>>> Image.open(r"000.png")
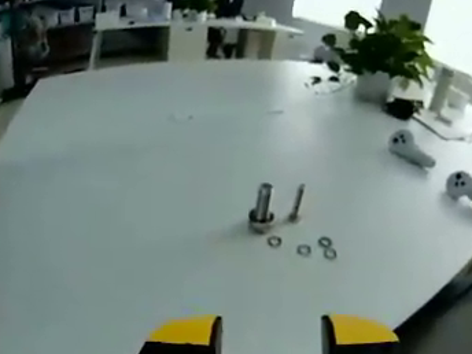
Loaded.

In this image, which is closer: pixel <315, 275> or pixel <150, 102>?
pixel <315, 275>
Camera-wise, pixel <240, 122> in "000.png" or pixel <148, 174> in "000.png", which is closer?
pixel <148, 174> in "000.png"
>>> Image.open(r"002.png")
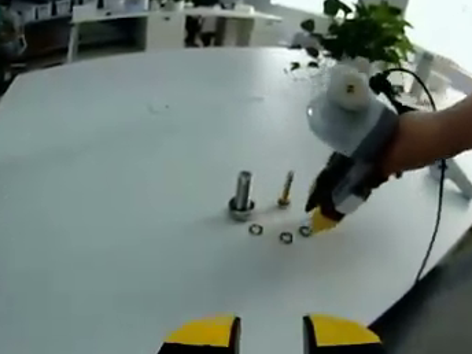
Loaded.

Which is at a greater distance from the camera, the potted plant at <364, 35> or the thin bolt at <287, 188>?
potted plant
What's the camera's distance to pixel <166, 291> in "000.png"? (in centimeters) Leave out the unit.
30.0
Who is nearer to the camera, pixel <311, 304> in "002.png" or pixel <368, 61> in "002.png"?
pixel <311, 304> in "002.png"
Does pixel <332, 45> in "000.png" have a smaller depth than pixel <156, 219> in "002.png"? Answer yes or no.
No.
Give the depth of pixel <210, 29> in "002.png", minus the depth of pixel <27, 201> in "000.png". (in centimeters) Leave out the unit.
356.6
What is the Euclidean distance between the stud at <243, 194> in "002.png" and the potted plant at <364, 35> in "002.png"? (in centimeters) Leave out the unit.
81.8
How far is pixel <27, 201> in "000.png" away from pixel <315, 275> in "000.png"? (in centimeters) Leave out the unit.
45.3
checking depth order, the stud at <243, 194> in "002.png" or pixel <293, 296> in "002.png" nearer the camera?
pixel <293, 296> in "002.png"
